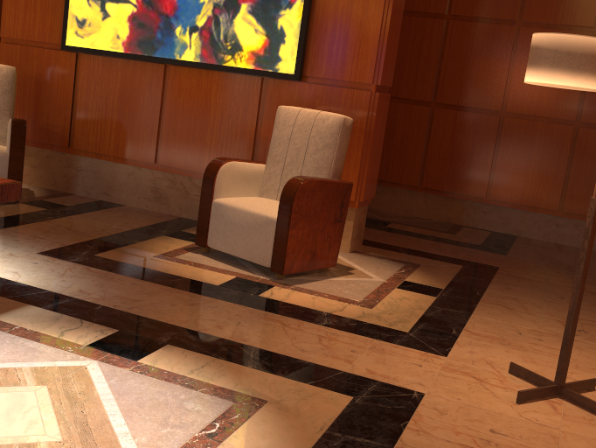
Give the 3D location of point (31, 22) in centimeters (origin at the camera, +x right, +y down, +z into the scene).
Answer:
(-213, -161, 606)

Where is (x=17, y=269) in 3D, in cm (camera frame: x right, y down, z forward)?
(-144, 24, 391)

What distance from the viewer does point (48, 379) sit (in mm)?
2690

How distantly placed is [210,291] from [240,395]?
1.28 metres

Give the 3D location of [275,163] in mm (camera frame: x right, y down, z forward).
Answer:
(-143, -388, 4936)

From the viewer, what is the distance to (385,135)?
7.43 meters

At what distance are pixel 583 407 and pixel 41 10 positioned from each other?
16.1 feet

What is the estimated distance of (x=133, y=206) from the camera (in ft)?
19.7

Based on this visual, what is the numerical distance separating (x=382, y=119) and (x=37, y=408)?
3.56 metres

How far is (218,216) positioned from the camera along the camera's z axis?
469 cm

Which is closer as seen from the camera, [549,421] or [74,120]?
[549,421]

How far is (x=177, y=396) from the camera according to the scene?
2.71 metres

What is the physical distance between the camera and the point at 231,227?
4.62 metres

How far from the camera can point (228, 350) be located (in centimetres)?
323

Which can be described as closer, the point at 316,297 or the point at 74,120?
the point at 316,297

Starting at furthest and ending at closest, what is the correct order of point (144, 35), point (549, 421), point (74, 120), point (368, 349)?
point (74, 120), point (144, 35), point (368, 349), point (549, 421)

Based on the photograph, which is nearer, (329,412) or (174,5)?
(329,412)

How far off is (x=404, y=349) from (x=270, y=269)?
1141 mm

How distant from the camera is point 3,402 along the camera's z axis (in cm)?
247

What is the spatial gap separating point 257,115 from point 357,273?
4.65 feet

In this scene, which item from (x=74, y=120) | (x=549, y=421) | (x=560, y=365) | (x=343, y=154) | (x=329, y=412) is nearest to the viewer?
(x=329, y=412)

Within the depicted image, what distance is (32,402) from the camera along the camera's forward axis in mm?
2497

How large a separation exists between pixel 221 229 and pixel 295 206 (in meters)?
0.57
